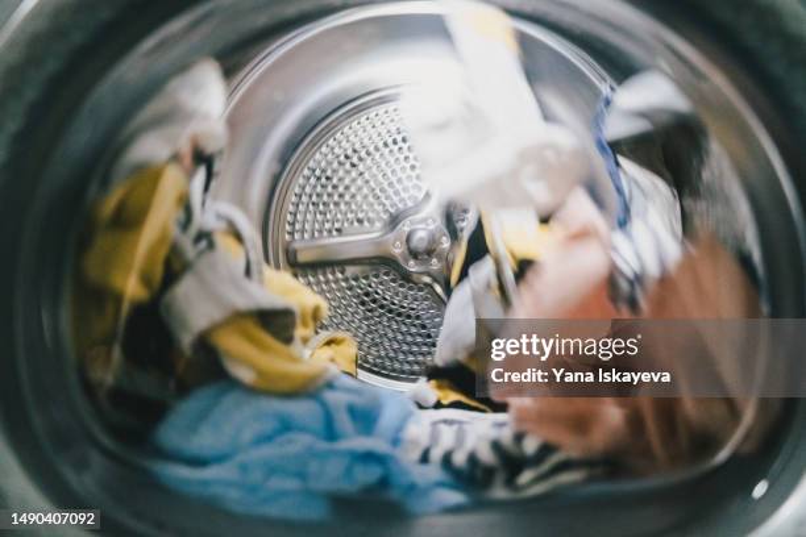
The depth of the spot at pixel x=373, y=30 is 1312 millimetres.
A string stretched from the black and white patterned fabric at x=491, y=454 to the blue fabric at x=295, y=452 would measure 186 millimetres.
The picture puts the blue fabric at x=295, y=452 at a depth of 1190 millimetres.
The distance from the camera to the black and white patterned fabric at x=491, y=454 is 1226 millimetres.
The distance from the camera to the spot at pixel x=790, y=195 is 1092 millimetres.
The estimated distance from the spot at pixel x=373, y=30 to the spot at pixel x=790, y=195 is 455 millimetres.
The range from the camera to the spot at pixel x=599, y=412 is 1179 millimetres.
